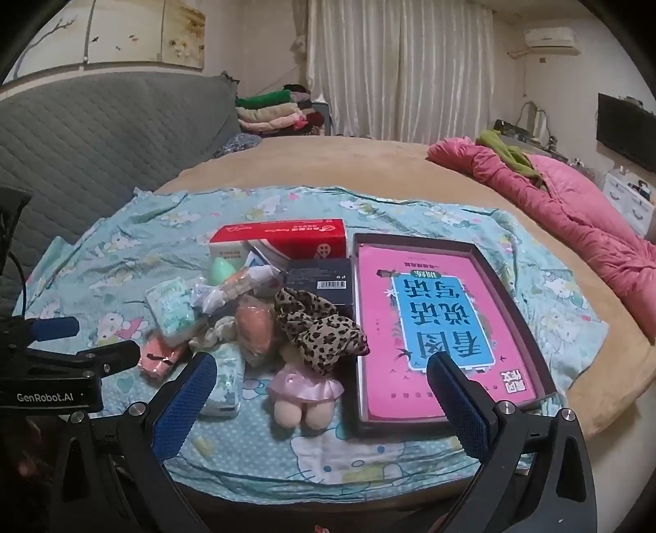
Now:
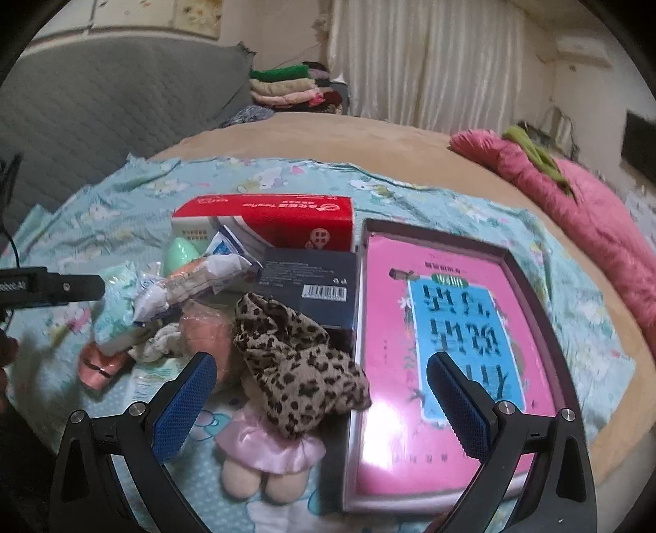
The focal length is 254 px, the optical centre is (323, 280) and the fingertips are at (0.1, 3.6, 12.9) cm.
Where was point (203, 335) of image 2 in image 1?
[253, 319]
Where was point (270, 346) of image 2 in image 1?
[302, 318]
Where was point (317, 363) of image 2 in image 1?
[332, 324]
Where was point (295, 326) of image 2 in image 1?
[316, 304]
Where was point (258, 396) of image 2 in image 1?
[295, 354]
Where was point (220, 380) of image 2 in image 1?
[266, 350]
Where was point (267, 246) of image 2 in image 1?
[287, 259]
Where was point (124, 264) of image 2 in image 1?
[176, 279]
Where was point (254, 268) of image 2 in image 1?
[280, 275]
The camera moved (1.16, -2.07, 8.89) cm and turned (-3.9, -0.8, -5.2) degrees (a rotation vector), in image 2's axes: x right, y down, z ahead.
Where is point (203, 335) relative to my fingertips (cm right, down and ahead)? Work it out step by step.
In image 1: (253, 319)
Lens distortion: too large to triangulate
Estimated depth ≈ 14.4 cm
Right of the camera ≈ -7.5 cm
Down from the camera ≈ 3.4 cm
From the fingertips = (right, down, depth) - fingertips = (-7.5, 3.4, 14.4) - (0.1, 3.6, 12.9) = (-7.6, -0.2, 1.5) cm
Between the fingers? no
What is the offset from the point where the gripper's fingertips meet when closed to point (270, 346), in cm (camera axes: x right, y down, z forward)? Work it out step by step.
In image 1: (302, 318)
Lens distortion: too large to triangulate
Estimated depth ≈ 13.6 cm
Right of the camera ≈ -2.9 cm
Down from the camera ≈ 3.7 cm
From the fingertips = (right, down, depth) - fingertips = (-2.9, 3.7, 13.6) - (0.1, 3.6, 12.9) = (-3.0, 0.1, 0.7) cm
Between the fingers? maybe
